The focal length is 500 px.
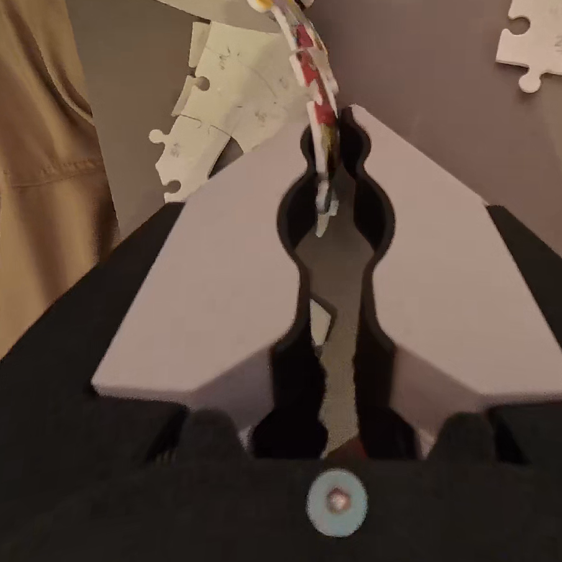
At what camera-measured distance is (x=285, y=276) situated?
82 mm

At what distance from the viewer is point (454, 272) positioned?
0.080 m

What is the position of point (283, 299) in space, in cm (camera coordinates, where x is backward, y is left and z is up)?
(-7.9, -0.1, -0.2)

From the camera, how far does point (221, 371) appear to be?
0.072m

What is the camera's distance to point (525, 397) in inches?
2.59

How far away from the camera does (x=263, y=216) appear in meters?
0.093

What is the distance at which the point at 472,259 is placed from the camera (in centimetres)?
8.2

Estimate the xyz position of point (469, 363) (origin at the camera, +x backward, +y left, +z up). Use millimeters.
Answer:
(-69, -25, -10)

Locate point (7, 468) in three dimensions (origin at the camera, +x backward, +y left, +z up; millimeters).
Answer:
(-66, 30, -19)

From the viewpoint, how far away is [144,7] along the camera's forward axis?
0.217m

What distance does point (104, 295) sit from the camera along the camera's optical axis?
0.082 meters

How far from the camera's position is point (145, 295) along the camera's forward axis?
0.082 metres
